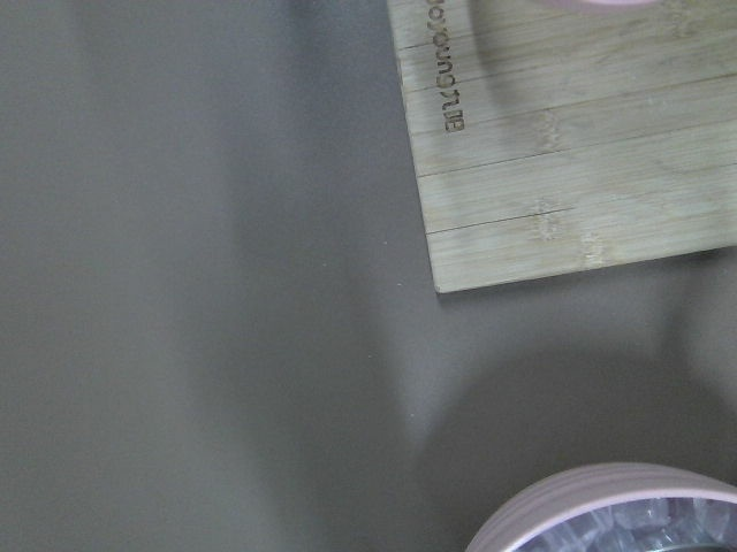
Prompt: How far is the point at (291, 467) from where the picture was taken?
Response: About 326mm.

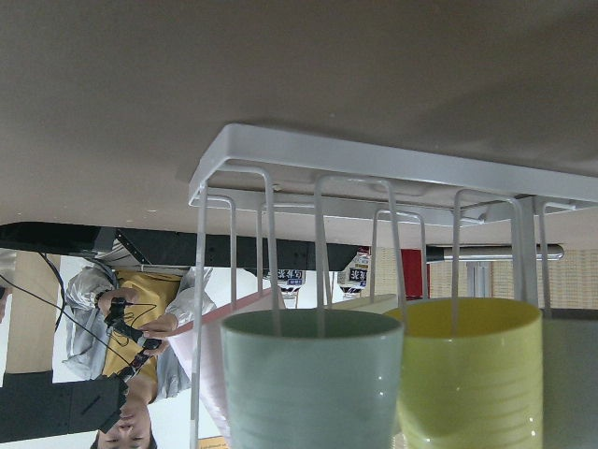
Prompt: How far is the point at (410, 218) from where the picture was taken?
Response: About 342mm.

